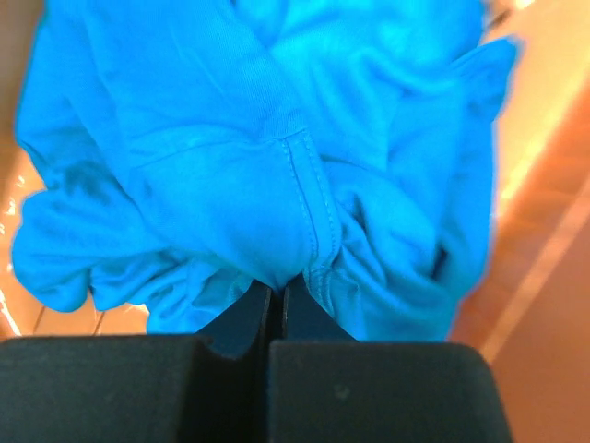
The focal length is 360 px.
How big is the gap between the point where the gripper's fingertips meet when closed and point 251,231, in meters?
0.03

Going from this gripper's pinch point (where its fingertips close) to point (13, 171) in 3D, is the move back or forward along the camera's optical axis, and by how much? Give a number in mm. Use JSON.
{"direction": "forward", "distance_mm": 30}

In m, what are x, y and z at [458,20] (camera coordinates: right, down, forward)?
(0.066, -0.084, 0.147)

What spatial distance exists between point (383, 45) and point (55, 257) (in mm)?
163

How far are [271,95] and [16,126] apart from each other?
0.12 metres

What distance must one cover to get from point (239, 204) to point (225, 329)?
5.5 centimetres

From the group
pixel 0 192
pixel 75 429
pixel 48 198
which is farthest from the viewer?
pixel 0 192

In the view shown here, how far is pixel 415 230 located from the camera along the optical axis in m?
0.14

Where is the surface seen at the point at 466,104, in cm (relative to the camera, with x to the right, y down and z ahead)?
(7.0, -5.0, 14.9)

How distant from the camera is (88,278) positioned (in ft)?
0.55

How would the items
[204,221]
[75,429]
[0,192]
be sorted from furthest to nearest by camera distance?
[0,192]
[204,221]
[75,429]

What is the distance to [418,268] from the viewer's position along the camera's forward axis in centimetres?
14.3

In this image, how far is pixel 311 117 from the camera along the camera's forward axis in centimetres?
14.0

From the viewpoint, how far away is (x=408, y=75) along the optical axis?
143mm

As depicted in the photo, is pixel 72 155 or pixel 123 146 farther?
pixel 72 155

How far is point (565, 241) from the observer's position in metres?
0.14

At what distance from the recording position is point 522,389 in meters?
0.13

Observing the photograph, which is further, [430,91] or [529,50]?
[529,50]

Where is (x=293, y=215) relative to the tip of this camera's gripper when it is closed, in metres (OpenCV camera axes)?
(0.005, -0.022, -0.024)

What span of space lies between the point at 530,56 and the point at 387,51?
8.2cm

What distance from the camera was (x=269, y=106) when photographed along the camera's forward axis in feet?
0.44

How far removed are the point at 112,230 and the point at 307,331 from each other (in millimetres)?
109

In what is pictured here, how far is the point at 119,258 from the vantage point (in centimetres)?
15.8

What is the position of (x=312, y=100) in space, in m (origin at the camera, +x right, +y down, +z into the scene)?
(0.006, -0.049, 0.140)

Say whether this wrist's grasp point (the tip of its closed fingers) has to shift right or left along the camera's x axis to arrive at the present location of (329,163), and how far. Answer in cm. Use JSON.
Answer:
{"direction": "right", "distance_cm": 1.9}

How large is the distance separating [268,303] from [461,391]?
74mm
